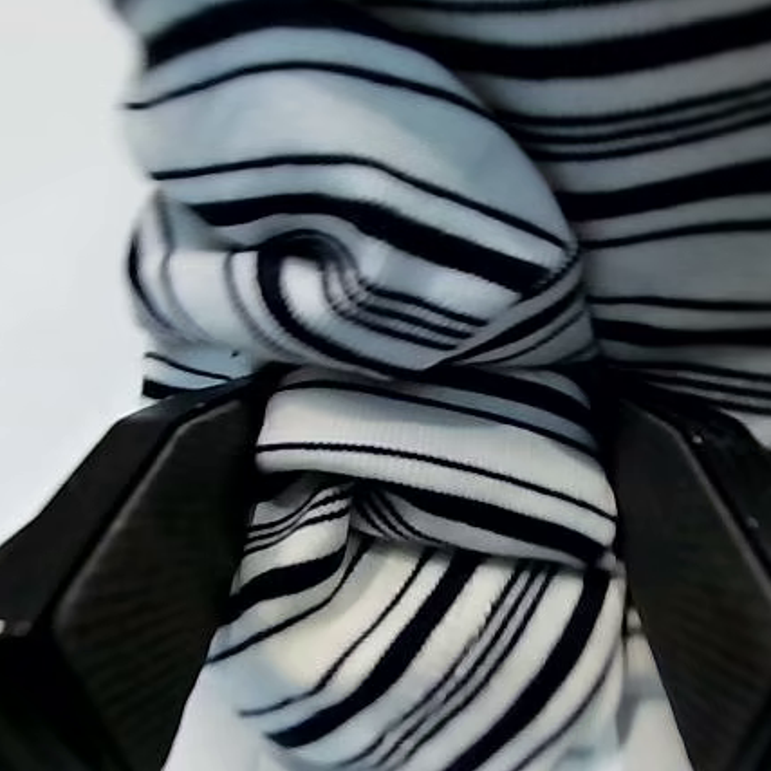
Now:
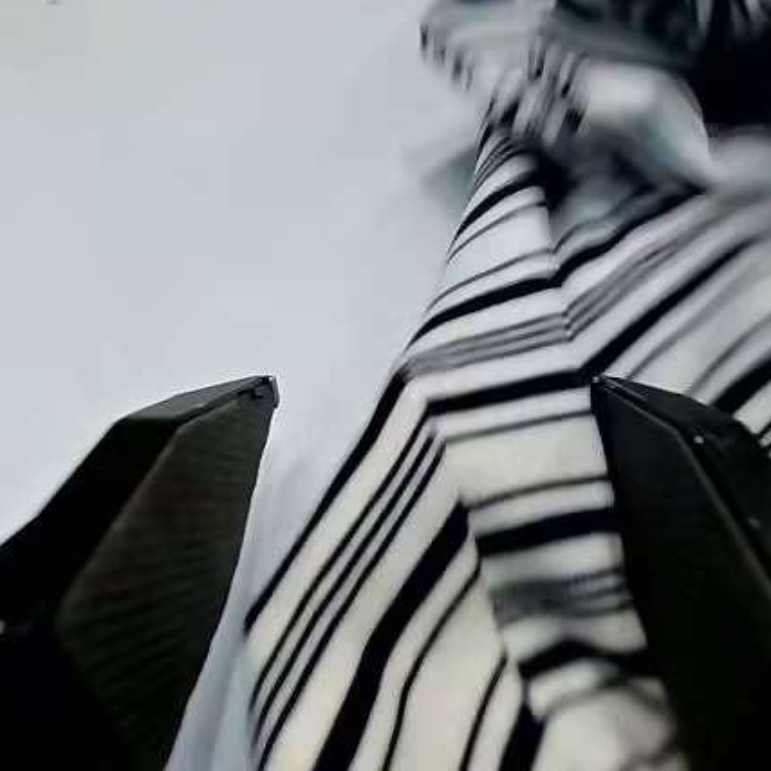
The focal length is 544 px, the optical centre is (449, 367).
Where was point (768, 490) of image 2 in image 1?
on the gripper
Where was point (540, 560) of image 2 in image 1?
moved
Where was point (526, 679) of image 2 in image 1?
moved
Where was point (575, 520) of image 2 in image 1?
moved
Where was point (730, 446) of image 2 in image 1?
on the gripper
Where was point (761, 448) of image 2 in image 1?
on the gripper
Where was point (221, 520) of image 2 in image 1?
on the gripper
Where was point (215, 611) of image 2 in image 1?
on the gripper
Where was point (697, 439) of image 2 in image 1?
on the gripper
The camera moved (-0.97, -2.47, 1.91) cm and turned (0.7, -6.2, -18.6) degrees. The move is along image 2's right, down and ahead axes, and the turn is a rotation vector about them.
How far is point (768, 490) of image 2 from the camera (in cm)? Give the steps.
Match in image 1: it moves with the camera, so can't triangulate
Depth by eye ~ 6.1 cm
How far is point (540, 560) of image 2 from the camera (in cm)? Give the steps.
Match in image 1: it moved, so can't triangulate
Depth by eye ~ 8.6 cm
